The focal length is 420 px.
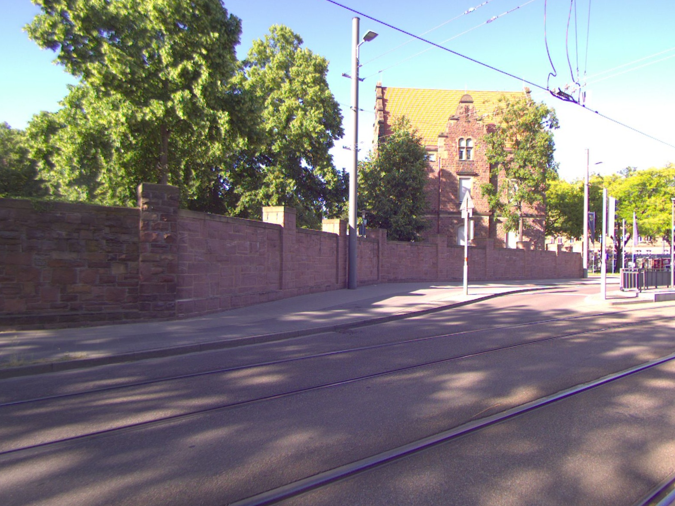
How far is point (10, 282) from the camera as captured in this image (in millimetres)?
7941

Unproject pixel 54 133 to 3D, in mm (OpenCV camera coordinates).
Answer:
(-10396, -4239, 16169)

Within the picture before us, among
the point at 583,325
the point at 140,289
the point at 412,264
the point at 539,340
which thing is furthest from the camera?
the point at 412,264

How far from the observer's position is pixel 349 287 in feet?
54.4

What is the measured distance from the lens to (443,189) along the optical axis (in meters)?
43.0

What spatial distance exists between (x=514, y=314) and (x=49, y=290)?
35.0 feet

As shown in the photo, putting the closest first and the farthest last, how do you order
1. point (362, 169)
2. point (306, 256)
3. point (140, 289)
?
point (140, 289), point (306, 256), point (362, 169)

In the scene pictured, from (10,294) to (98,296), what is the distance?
1364mm

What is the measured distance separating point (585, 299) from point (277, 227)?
11.2 m

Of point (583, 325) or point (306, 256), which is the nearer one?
point (583, 325)

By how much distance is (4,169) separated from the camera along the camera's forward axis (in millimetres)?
61697

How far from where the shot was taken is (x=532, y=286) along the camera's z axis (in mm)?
21876

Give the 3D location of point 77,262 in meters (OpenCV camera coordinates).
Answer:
(-5.03, 0.18, 8.45)

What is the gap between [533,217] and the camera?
43.6 meters

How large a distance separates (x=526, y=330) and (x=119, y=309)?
8.43 metres

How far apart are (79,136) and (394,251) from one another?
14.4 meters

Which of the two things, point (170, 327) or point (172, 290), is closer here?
point (170, 327)

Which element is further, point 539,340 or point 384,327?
point 384,327

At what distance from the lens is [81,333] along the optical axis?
755 centimetres

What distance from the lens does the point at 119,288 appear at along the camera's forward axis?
8828 millimetres

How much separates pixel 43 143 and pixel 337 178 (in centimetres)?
2000

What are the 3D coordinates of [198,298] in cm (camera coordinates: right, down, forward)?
(-315, 100, 981)

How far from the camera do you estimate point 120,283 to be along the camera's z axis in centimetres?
882
